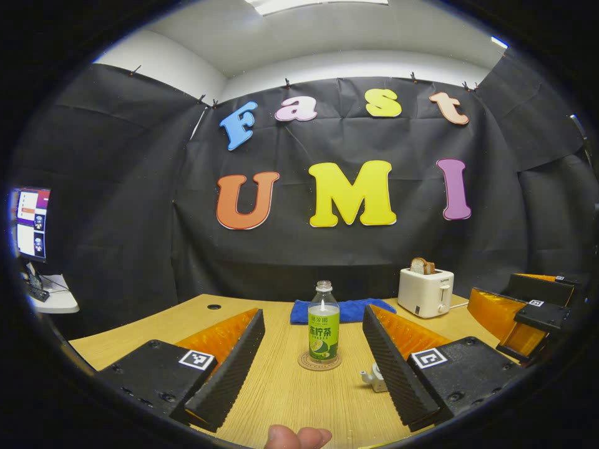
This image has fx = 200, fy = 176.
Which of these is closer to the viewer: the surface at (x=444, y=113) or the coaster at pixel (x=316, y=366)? The coaster at pixel (x=316, y=366).
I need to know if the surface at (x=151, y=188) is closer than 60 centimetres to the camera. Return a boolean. False
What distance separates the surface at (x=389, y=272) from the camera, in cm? Approx. 68.6 centimetres.
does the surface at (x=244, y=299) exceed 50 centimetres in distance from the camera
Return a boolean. True
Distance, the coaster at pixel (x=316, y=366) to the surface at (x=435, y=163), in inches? Approx. 36.0 inches.
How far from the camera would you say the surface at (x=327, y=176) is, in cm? Approx. 78.8 centimetres.
